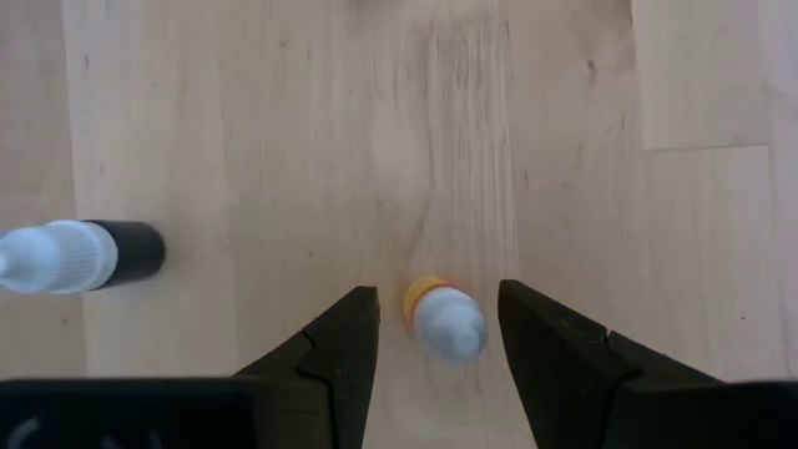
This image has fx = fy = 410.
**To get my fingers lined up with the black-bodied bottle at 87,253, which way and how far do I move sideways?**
left 3.2 inches

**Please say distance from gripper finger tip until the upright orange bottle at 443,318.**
0.5 inches

